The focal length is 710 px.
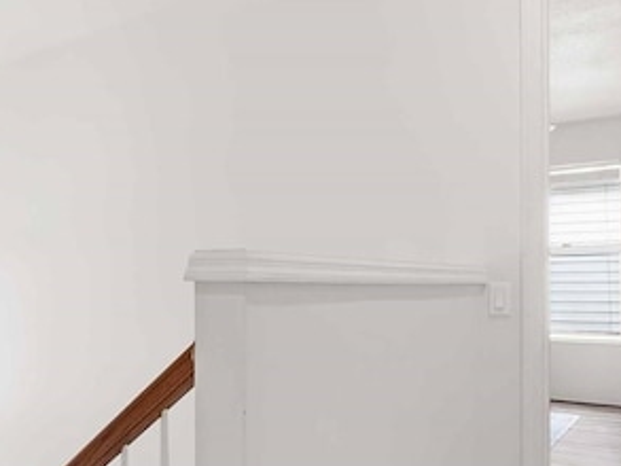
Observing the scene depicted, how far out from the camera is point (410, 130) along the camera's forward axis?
2808 millimetres

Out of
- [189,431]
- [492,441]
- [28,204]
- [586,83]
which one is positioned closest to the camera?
[492,441]

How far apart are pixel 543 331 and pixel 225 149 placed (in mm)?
1568

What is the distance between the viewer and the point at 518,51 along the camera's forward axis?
2566 millimetres

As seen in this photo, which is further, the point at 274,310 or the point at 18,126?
the point at 18,126

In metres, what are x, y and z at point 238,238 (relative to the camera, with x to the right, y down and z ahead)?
(-0.33, 0.03, 3.21)

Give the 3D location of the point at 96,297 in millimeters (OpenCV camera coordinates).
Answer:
(-1150, 346, 3682)

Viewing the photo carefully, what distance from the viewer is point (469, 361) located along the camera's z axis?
2.45 metres

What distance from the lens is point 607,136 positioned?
6146 mm

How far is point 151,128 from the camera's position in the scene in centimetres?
354

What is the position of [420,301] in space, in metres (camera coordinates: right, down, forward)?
(0.30, 0.20, 2.08)

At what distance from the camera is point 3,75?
4.19m

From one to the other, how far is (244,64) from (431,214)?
1.14 meters

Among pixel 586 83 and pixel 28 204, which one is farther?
pixel 586 83

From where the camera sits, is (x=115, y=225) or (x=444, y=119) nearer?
(x=444, y=119)

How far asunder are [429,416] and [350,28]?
1634 millimetres

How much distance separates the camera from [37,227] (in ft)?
13.0

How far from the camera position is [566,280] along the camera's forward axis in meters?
6.41

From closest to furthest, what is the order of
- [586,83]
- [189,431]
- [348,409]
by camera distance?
[348,409], [189,431], [586,83]

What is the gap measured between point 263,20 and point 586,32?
1.93m

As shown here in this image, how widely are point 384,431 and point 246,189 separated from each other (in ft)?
5.37

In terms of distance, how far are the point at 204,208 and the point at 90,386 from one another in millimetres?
1210

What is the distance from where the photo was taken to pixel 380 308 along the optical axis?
5.98ft
